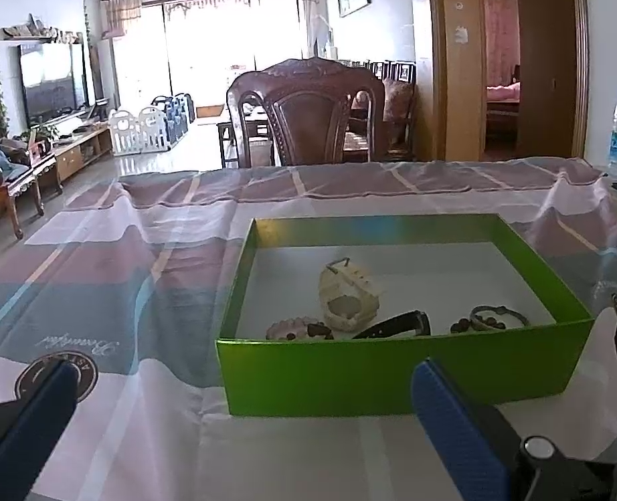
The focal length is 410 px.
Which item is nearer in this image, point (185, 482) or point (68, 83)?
point (185, 482)

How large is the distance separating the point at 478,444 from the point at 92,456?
267 millimetres

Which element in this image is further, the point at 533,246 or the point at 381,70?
the point at 381,70

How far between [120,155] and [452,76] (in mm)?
3913

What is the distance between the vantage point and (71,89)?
4.203m

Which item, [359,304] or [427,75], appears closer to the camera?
[359,304]

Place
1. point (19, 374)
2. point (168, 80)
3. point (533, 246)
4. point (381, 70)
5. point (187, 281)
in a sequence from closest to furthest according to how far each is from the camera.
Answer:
point (19, 374) → point (187, 281) → point (533, 246) → point (381, 70) → point (168, 80)

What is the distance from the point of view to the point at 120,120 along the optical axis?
4449 mm

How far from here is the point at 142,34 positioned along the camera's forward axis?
15.924 feet

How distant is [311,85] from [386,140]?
1765 millimetres

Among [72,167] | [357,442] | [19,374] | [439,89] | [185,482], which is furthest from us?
[72,167]

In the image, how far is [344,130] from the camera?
3.743 ft

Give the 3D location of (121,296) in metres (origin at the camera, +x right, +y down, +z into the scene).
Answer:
(-0.210, 0.054, 0.431)

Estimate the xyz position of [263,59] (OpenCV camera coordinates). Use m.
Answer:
(-0.551, -2.653, 5.267)

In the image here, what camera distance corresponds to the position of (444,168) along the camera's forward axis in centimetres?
85.7

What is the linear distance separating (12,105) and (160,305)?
4.070 meters

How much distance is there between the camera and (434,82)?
2220 mm

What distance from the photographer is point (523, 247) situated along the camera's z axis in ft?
1.220

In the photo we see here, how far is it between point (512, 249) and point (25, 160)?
354.8 centimetres

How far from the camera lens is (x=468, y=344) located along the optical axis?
0.829ft

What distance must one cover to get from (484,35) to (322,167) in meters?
1.897

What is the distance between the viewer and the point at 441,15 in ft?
6.598

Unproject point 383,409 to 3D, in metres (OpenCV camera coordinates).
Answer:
(0.057, 0.114, 0.280)
